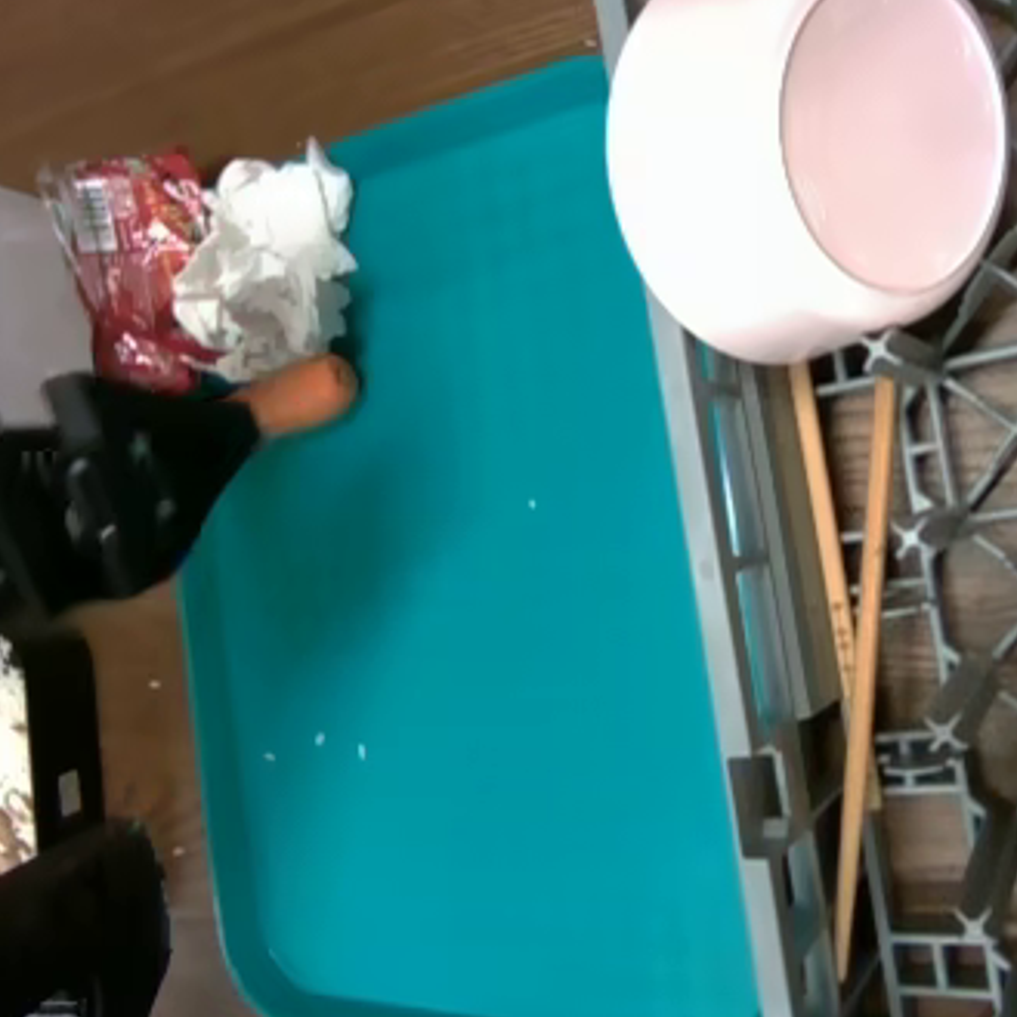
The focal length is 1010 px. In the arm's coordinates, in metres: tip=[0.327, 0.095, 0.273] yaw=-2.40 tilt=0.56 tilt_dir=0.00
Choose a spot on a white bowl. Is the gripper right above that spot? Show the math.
White bowl: pixel (808, 153)
Going straight down, the gripper lands at: (974, 570)
Gap right in the picture ≈ -0.029 m
Gap up in the picture ≈ 0.112 m
Picture right, in the arm's axes = (cos(yaw), sin(yaw)) = (cos(-2.40), sin(-2.40)) = (-0.737, -0.675)
Picture up, in the arm's axes = (-sin(yaw), cos(yaw)) = (0.675, -0.737)
Move = gap right · picture right + gap up · picture up = -0.029 · (-0.737, -0.675) + 0.112 · (0.675, -0.737) = (0.097, -0.063) m
Goal = tip + move = (0.327, 0.095) + (0.097, -0.063) = (0.424, 0.032) m
Length of the move = √(0.097² + (-0.063)²) = 0.116 m
Lined up (within 0.02 m)? 0.116 ≥ 0.02, so no
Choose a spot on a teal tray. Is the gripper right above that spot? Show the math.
Teal tray: pixel (477, 882)
Going straight down, the gripper lands at: (974, 570)
Gap right in the picture ≈ -0.207 m
Gap up in the picture ≈ -0.153 m
Picture right, in the arm's axes = (cos(yaw), sin(yaw)) = (cos(-2.40), sin(-2.40)) = (-0.737, -0.675)
Picture up, in the arm's axes = (-sin(yaw), cos(yaw)) = (0.675, -0.737)
Move = gap right · picture right + gap up · picture up = -0.207 · (-0.737, -0.675) + (-0.153) · (0.675, -0.737) = (0.049, 0.252) m
Goal = tip + move = (0.327, 0.095) + (0.049, 0.252) = (0.376, 0.347) m
Length of the move = √(0.049² + 0.252²) = 0.257 m
Lined up (within 0.02 m)? 0.257 ≥ 0.02, so no
